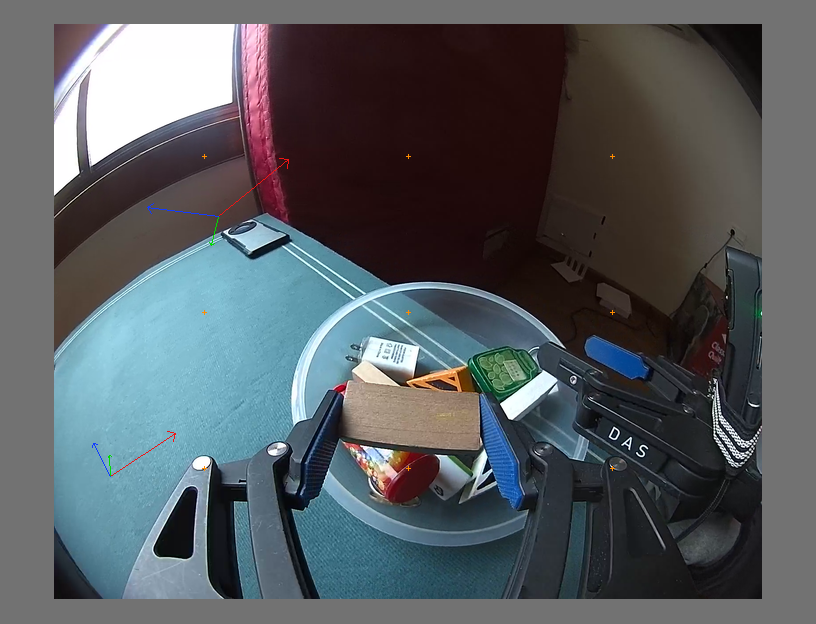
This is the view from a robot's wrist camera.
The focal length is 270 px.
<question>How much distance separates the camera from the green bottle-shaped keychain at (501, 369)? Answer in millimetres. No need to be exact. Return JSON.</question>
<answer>{"result_mm": 202}</answer>
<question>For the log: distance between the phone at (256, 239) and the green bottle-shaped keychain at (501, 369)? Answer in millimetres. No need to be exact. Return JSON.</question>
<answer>{"result_mm": 401}</answer>
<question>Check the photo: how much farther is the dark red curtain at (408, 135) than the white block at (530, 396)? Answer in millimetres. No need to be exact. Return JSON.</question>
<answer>{"result_mm": 341}</answer>
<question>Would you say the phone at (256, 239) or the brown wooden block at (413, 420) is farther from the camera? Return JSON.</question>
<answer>{"result": "phone"}</answer>
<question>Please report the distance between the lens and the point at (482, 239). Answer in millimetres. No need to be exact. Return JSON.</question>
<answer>{"result_mm": 1031}</answer>
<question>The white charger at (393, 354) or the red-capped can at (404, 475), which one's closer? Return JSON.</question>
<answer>{"result": "red-capped can"}</answer>
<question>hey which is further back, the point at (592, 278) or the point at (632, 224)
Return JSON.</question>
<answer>{"result": "point at (592, 278)"}</answer>
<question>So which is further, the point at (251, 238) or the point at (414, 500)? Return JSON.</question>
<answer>{"result": "point at (251, 238)"}</answer>
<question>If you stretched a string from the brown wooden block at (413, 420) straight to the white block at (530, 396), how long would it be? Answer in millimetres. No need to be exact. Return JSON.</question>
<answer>{"result_mm": 114}</answer>
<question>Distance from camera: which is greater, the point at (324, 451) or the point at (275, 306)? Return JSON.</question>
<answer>{"result": "point at (275, 306)"}</answer>
